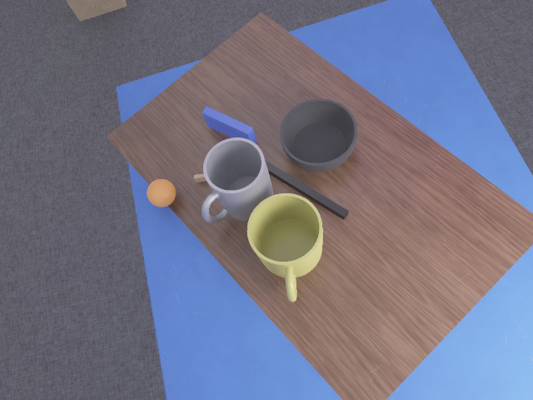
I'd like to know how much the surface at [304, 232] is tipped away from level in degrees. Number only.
0
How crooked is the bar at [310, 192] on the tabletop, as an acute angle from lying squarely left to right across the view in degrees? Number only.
37
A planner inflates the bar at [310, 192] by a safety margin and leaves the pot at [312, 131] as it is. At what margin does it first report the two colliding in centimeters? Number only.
1.8
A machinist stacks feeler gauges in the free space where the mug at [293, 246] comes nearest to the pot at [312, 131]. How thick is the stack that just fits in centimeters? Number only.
6.4
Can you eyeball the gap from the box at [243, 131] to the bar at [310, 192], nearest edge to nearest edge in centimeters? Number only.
1.0
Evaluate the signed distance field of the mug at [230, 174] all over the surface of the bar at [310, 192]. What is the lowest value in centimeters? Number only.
1.0
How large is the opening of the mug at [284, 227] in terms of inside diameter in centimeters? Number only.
8.9
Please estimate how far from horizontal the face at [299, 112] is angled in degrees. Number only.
82
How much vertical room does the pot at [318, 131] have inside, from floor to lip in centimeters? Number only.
4.2
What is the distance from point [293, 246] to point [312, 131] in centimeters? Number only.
19.1
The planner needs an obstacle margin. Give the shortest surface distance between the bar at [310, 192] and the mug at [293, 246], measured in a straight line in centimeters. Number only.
3.1
